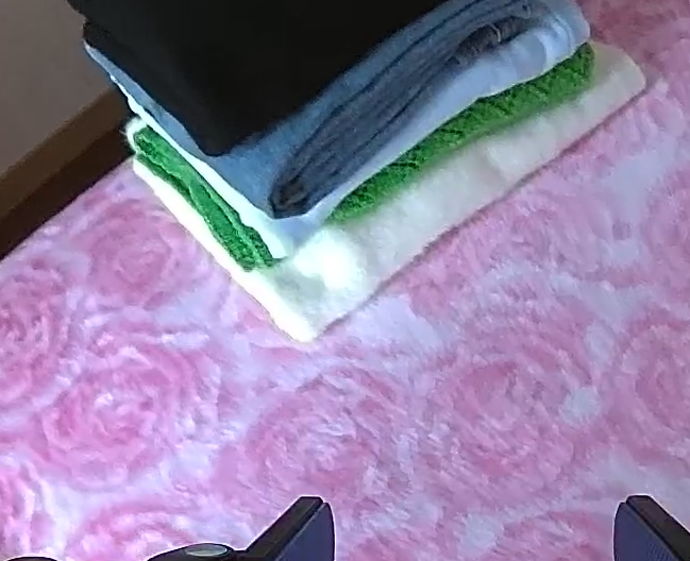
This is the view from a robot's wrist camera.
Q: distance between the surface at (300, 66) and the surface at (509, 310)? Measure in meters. 0.197 meters
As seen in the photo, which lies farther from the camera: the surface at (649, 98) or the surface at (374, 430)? the surface at (649, 98)
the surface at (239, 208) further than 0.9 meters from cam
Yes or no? no
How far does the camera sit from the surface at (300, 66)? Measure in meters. 0.403 meters
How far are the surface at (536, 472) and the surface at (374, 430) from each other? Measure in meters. 0.096 meters
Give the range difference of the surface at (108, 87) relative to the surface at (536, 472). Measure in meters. 1.121 meters
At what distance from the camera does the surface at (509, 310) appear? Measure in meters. 0.480 meters
